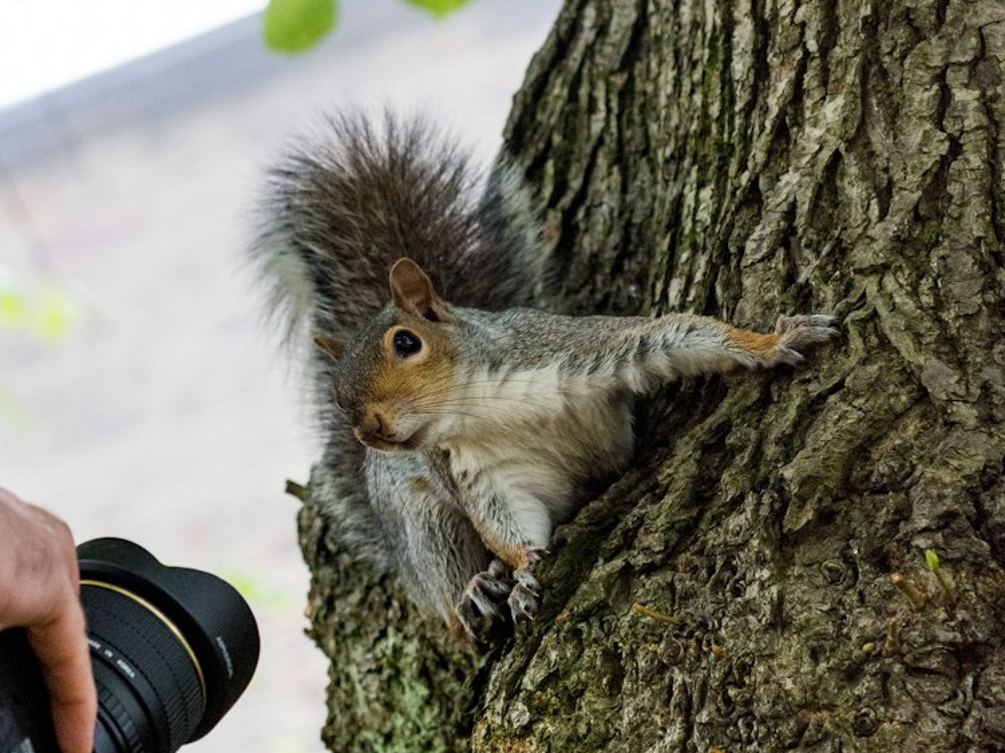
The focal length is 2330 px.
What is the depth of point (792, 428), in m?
0.873
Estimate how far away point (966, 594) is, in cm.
78.4
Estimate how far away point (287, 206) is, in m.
1.245
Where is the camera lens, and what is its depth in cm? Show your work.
Location: (162, 649)
Opposite edges: (135, 543), (179, 748)
Apparent size = sqrt((179 - 135)^2 + (748 - 543)^2) = 210 px
Actual size: about 8.4 cm
Distance = focal length * actual size / apparent size = 2330 * 8.4 / 210 = 93.2 cm
